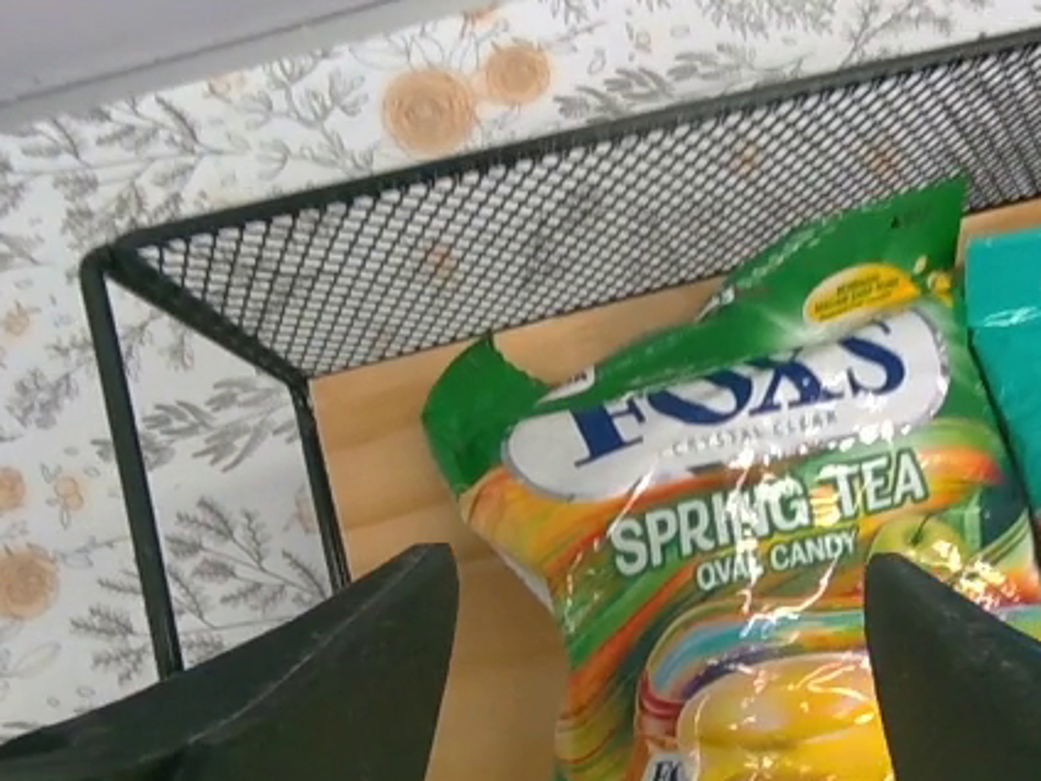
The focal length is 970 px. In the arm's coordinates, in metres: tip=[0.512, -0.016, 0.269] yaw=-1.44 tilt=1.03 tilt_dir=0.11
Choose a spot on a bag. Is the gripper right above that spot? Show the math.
Bag: pixel (698, 494)
Where the gripper would land: (651, 575)
Gap right in the image ≈ 0.009 m
Gap up in the image ≈ 0.016 m
Image right, in the arm's axes = (cos(yaw), sin(yaw)) = (cos(-1.44), sin(-1.44)) = (0.130, -0.991)
Image up, in the arm's axes = (-sin(yaw), cos(yaw)) = (0.991, 0.130)
Move = gap right * image right + gap up * image up = 0.009 * (0.130, -0.991) + 0.016 * (0.991, 0.130) = (0.017, -0.007) m
New position = tip + move = (0.512, -0.016) + (0.017, -0.007) = (0.529, -0.023) m
Distance to move = sqrt(0.017^2 + (-0.007)^2) = 0.018 m
Lined up (within 0.02 m)? 0.018 < 0.02, so yes
